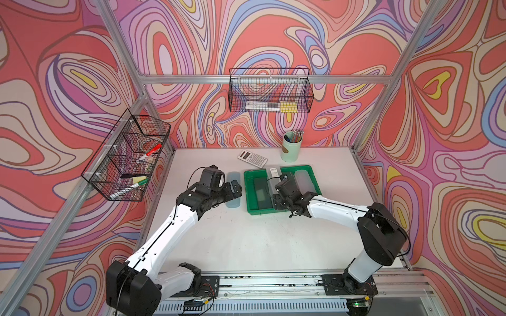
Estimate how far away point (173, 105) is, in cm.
103.6
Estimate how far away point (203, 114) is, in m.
1.082
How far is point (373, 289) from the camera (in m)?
0.737
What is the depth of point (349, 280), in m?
0.657
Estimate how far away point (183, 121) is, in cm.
111.4
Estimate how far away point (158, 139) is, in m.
0.889
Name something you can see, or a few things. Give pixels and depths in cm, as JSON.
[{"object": "clear box in basket", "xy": [271, 105], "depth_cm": 83.6}, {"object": "white calculator", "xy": [258, 161], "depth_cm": 115.0}, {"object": "pale green pen cup", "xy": [290, 152], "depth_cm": 109.3}, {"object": "aluminium base rail", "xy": [242, 293], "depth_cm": 74.0}, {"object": "pens in cup", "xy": [297, 135], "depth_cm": 106.3}]
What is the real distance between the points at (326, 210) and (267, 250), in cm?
39.3
